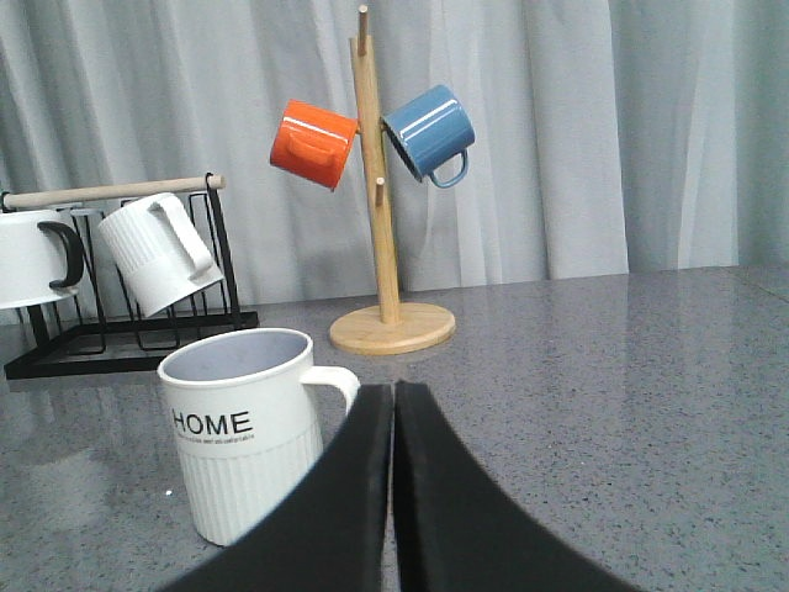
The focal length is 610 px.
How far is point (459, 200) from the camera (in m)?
0.748
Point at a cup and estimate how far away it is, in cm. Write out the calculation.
Position in the image: (432, 130)
Edges: (403, 159), (468, 121)
Apparent span = sqrt((468 - 403)**2 + (159 - 121)**2) = 75 px
Actual span ~ 7.1 cm
Depth = focal length * actual span / apparent span = 610 * 7.1 / 75 = 57.7 cm
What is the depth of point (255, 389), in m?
0.303
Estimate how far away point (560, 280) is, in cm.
75.2
